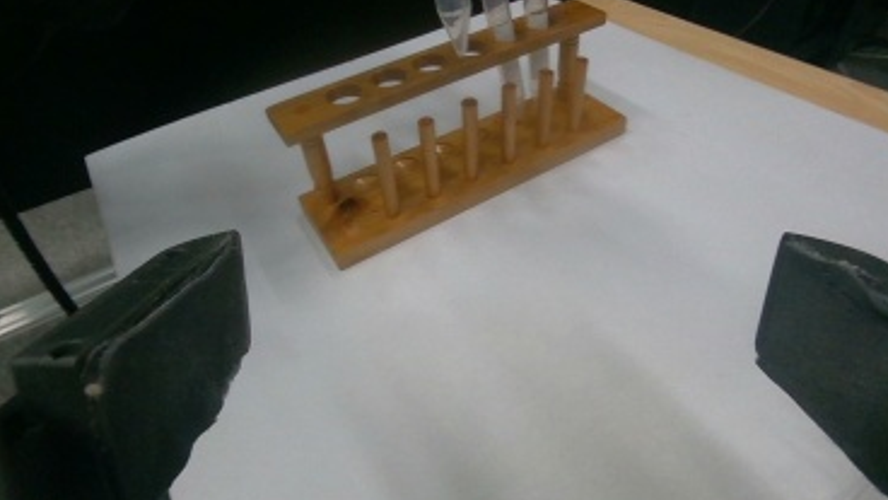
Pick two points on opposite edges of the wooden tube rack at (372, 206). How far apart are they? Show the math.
Real size: about 19.4 cm
Edges: (315, 184), (585, 81)
Size in the image = sqrt((585 - 315)^2 + (184 - 81)^2) = 289 px
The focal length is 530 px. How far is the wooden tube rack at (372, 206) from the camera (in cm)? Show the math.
Distance from the camera = focal length * real size / size in the image = 530 * 19.4 / 289 = 35.6 cm
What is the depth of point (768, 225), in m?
0.322
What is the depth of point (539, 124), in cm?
36.3
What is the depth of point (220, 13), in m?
1.065
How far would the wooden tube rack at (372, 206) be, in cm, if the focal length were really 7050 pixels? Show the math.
Distance from the camera = focal length * real size / size in the image = 7050 * 19.4 / 289 = 473.3 cm
